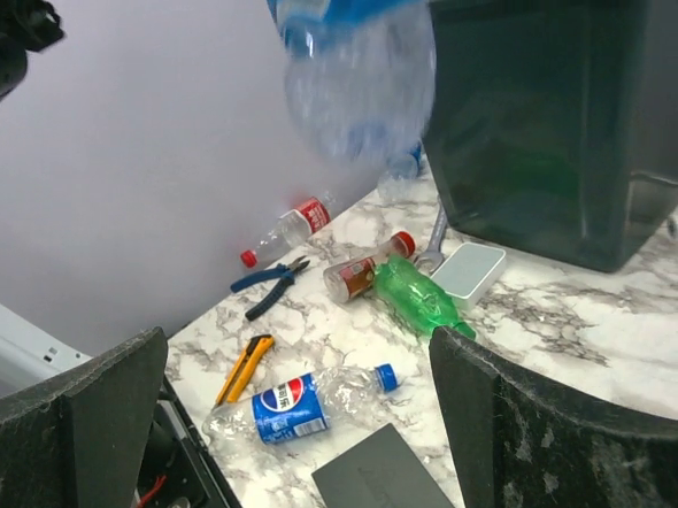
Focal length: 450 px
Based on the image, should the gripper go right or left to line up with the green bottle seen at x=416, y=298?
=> right
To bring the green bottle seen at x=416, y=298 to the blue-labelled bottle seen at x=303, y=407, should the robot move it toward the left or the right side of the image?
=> left
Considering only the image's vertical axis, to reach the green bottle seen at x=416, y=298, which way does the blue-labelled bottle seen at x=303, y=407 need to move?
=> up
